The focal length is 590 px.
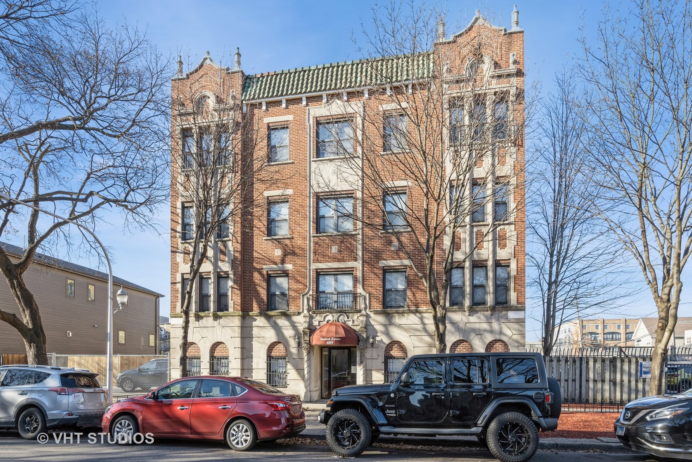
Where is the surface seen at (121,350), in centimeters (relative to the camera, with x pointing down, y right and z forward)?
(818, -1535, 4047)

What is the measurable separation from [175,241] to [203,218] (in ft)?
15.3

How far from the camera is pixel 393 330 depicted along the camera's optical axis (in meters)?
21.2

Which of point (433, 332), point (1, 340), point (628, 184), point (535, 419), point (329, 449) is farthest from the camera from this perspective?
point (1, 340)

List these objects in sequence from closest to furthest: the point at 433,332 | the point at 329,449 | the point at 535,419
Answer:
the point at 535,419, the point at 329,449, the point at 433,332

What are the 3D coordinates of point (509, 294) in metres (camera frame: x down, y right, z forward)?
(2.19, 5.62, 20.25)

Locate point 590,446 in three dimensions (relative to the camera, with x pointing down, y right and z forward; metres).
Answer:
(4.40, 4.99, 12.05)

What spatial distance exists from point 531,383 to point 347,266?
1178cm

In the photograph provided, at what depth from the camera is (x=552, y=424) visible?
406 inches

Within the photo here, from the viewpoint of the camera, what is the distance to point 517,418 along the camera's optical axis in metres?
10.4

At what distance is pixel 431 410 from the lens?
1096cm

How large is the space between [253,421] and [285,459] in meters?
1.14

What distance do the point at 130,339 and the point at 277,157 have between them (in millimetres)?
24883

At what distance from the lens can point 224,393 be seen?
40.1ft

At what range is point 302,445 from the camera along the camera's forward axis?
42.6ft

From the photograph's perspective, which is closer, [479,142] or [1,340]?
[479,142]

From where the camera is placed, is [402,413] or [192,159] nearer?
[402,413]

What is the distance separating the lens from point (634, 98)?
14742mm

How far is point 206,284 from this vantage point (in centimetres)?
2338

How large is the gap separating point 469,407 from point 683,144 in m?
8.79

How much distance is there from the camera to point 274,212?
909 inches

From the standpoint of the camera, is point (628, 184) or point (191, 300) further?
point (191, 300)

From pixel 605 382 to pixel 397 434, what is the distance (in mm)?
11776
